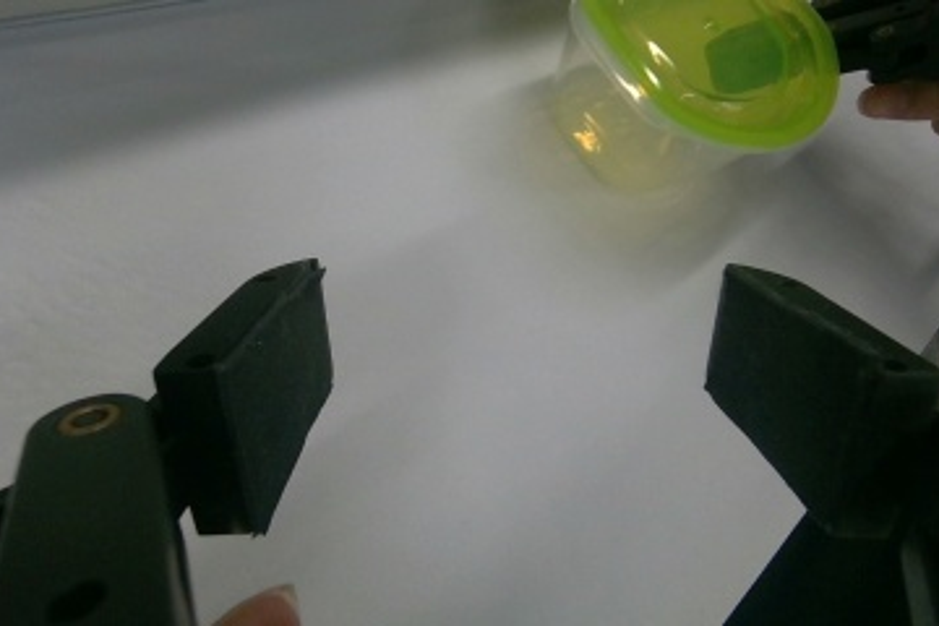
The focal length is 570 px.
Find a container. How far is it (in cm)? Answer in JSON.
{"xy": [661, 113], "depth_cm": 17.5}
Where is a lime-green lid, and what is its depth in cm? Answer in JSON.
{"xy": [723, 66], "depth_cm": 20.3}
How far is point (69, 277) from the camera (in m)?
0.15
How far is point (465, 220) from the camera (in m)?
0.20
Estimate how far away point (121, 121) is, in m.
0.17
